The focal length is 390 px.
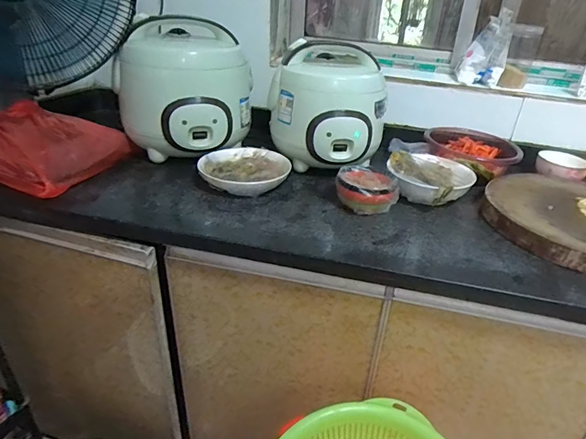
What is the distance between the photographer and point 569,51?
1.06 metres

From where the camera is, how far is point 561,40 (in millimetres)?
1050

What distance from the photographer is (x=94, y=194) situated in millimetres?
801

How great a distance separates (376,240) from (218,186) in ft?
1.05

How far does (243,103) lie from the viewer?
35.00 inches

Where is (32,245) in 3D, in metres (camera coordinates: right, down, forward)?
(-0.506, 0.050, 0.818)

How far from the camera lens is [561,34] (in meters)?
1.04

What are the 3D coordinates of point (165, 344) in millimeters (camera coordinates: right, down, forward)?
(-250, 247, 809)

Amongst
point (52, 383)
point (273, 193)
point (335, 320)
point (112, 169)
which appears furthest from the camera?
point (52, 383)

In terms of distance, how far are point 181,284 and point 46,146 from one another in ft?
1.20

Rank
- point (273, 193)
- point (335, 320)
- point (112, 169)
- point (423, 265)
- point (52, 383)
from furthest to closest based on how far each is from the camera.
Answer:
1. point (52, 383)
2. point (112, 169)
3. point (273, 193)
4. point (335, 320)
5. point (423, 265)

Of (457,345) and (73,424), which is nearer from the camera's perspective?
(457,345)

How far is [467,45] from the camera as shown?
0.99 m

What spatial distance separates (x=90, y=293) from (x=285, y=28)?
0.84 metres

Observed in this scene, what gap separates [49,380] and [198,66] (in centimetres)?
86.4

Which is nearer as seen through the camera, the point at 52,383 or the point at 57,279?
the point at 57,279

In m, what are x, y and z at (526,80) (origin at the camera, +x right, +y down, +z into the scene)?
(0.596, -0.353, 0.955)

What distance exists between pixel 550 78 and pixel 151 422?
1.28m

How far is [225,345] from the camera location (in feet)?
2.67

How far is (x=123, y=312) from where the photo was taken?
0.79 meters

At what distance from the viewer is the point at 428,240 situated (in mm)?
663

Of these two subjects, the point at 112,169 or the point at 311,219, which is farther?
the point at 112,169

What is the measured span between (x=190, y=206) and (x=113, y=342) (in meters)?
0.35
